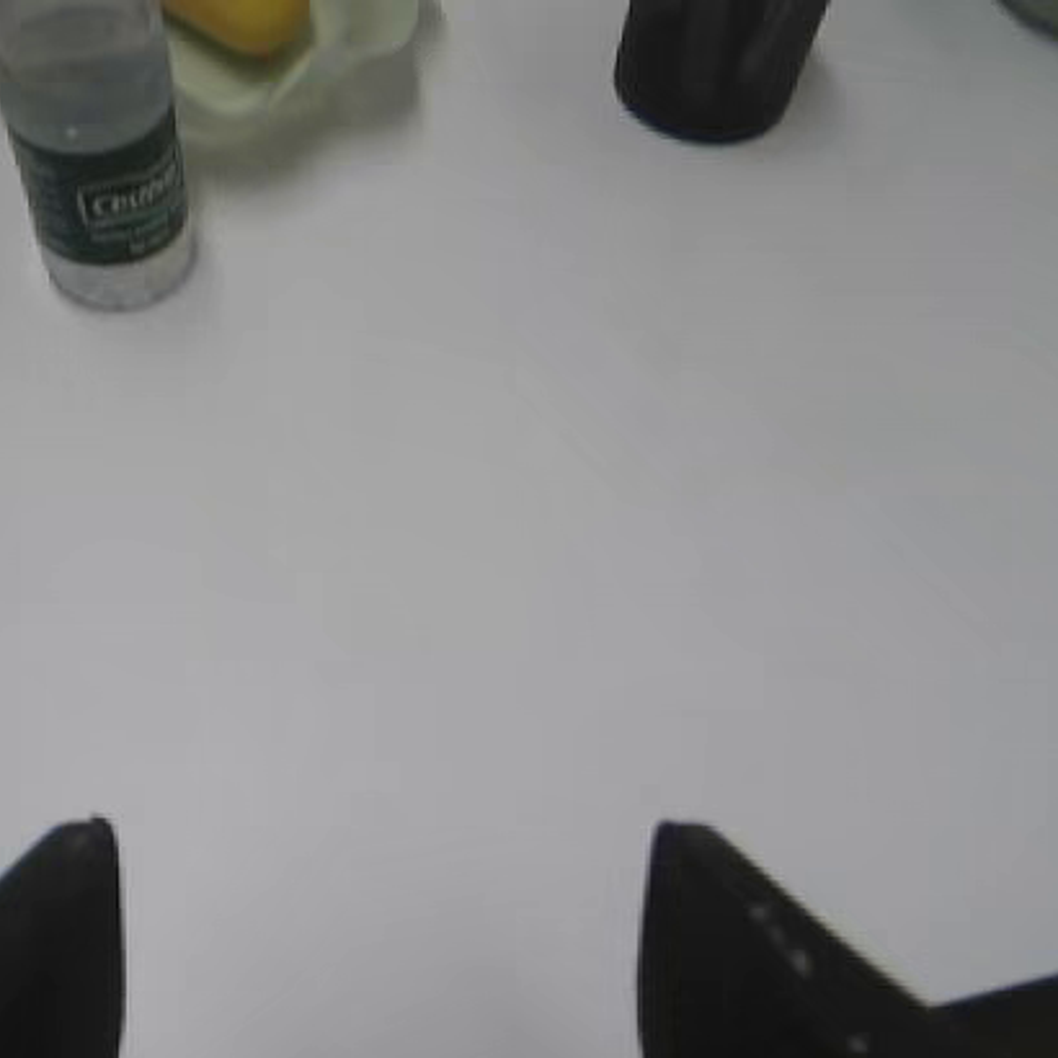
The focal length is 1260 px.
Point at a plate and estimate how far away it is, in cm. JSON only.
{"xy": [347, 58], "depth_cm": 50.9}
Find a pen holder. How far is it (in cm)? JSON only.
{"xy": [713, 63], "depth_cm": 51.3}
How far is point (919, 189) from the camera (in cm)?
53.6
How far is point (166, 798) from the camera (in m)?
0.39
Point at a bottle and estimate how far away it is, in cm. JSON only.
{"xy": [99, 156], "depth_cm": 42.7}
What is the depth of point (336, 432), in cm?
46.5
